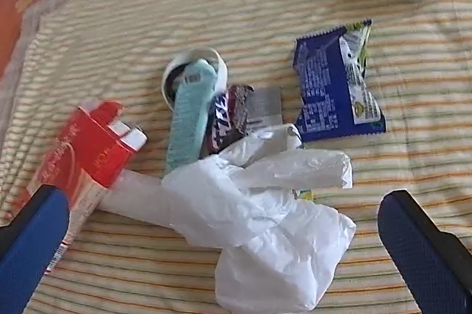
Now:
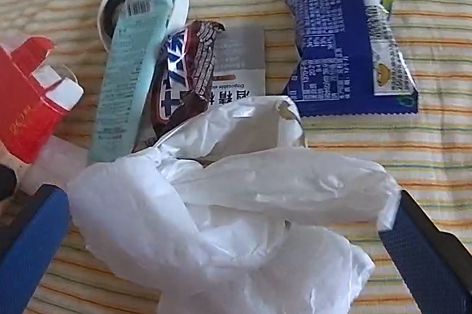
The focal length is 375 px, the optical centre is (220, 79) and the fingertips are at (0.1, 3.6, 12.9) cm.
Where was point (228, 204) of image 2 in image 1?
[259, 184]
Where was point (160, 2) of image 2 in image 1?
[207, 73]
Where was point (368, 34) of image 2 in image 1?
[347, 83]
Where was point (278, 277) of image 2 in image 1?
[292, 234]
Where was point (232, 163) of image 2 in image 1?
[260, 162]
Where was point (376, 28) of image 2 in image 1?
[352, 79]
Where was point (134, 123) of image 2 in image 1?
[196, 153]
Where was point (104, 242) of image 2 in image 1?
[185, 211]
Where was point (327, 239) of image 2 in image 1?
[322, 208]
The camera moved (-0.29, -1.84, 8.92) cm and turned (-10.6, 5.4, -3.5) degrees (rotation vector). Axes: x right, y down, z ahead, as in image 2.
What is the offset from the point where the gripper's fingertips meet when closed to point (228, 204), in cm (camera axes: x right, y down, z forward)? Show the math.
In image 1: (259, 184)
Lens distortion: small
With the camera's turn undone = (259, 184) rotated by (10.6, -5.4, 3.5) degrees = (219, 113)
Shift in y = 113 − 204 = -91 px
Pixels from centre = 113 − 79 = 34 px
Depth = (focal length × move down − pixels from centre × move ahead) ÷ shift = (375 × (-1.84) − 34 × 8.92) ÷ (-91) = (-690 − 303.28) ÷ (-91) = -993.28 ÷ (-91) = 10.9 cm
Right of the camera ≈ 0.2 cm
Down from the camera ≈ 3.8 cm
Offset = (right, down, depth) − fingertips = (0.2, 3.8, 10.9) − (0.1, 3.6, 12.9) = (0.1, 0.2, -2.0) cm
Between the fingers? yes
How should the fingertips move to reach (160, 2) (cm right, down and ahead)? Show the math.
In image 1: (207, 73)
Lens distortion: too large to triangulate
Depth ≈ 19.2 cm
Right of the camera ≈ -3.2 cm
Down from the camera ≈ -4.1 cm
Offset = (right, down, depth) − fingertips = (-3.2, -4.1, 19.2) − (0.1, 3.6, 12.9) = (-3.3, -7.7, 6.3) cm
Between the fingers? no
